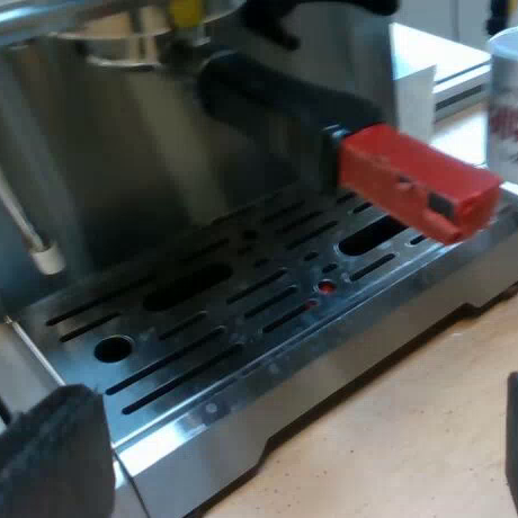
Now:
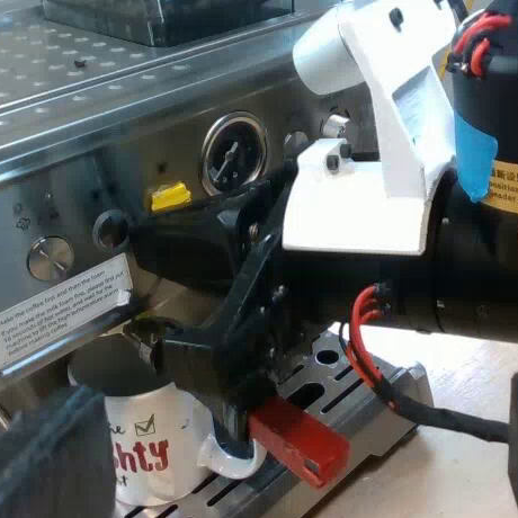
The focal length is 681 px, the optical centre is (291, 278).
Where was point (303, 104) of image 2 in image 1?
out of view
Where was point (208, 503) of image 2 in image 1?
[263, 331]
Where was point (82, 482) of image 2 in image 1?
on the gripper
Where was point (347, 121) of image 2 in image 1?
out of view
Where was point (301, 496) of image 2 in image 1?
[380, 336]
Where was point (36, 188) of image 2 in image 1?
out of view
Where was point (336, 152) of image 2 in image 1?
out of view
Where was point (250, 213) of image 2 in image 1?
out of view
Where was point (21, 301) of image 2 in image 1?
out of view
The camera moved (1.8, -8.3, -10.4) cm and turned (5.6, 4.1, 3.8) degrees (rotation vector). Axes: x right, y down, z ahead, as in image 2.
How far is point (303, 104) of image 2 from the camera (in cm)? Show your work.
Match in image 1: out of view, so can't triangulate
Depth by eye ≈ 36.7 cm
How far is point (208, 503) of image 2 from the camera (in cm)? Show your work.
Match in image 1: (263, 331)
Lens distortion: small
Corrected for the turn = (263, 331) rotated by (-5.6, -4.1, -3.8) degrees = (219, 403)
Parallax in y = 403 - 503 = -100 px
Pixels from centre = 403 - 278 = 125 px
Depth = (focal length * move down - pixels from centre * move ahead) / parallax = (681 * (-8.3) - 125 * (-10.4)) / (-100) = (-5652.3 - (-1300)) / (-100) = -4352.3 / (-100) = 43.5 cm
